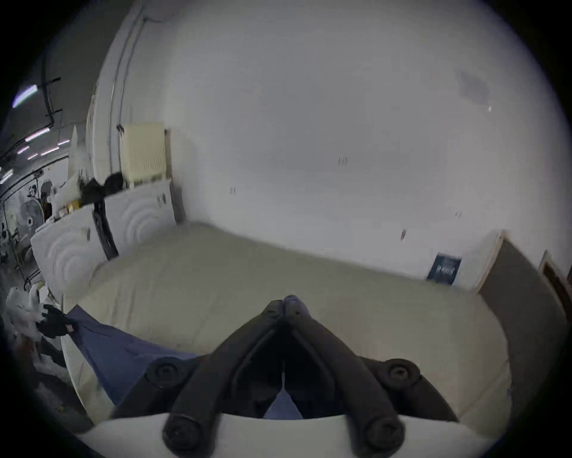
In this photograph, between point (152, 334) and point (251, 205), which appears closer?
point (152, 334)

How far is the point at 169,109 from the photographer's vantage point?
98.2 centimetres

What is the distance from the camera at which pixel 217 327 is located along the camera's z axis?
44.4cm

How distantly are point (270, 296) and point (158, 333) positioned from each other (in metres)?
0.421

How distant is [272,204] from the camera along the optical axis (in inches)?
36.20

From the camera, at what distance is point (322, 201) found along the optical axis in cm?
79.6

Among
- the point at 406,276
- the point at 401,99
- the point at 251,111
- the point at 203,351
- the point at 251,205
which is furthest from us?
the point at 251,205

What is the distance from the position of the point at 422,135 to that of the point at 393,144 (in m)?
0.149

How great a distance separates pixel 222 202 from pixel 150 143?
0.847 metres

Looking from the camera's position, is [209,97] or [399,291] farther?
[209,97]

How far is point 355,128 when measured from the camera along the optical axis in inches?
23.94

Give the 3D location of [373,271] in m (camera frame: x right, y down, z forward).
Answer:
(0.416, 0.202, 0.726)

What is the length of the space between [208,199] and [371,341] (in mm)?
1226

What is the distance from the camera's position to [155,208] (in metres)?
1.039

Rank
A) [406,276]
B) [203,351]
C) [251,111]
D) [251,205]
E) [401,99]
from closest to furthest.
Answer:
[203,351]
[401,99]
[406,276]
[251,111]
[251,205]

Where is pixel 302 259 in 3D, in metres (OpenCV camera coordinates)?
(0.080, 0.151, 0.827)

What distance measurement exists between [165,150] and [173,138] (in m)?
0.191

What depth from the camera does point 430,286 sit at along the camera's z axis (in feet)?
1.896

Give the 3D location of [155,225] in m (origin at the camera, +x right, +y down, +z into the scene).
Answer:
(-1.007, -0.032, 1.055)

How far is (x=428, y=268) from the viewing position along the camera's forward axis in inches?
25.99

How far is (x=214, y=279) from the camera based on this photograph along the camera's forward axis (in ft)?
2.148

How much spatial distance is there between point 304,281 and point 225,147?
86.7 cm
